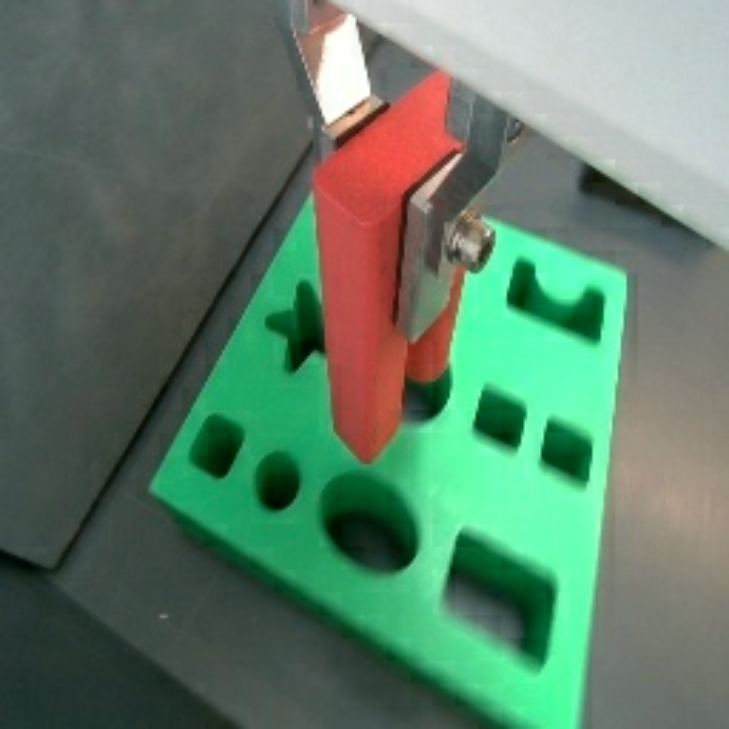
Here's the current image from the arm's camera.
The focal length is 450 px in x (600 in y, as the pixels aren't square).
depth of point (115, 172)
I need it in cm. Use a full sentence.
The depth of point (115, 172) is 30.7 centimeters.

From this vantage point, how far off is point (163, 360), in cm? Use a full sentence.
The range from the camera to point (163, 360) is 32.2 centimeters.

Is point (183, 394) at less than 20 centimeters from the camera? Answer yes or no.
No.

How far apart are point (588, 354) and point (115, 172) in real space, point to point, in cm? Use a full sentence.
Point (115, 172) lies at a distance from point (588, 354) of about 32.8 centimeters.

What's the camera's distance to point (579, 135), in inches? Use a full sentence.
From the viewpoint of this photo, point (579, 135) is 2.7 inches away.

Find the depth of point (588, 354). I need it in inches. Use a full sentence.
Point (588, 354) has a depth from the camera of 11.0 inches.

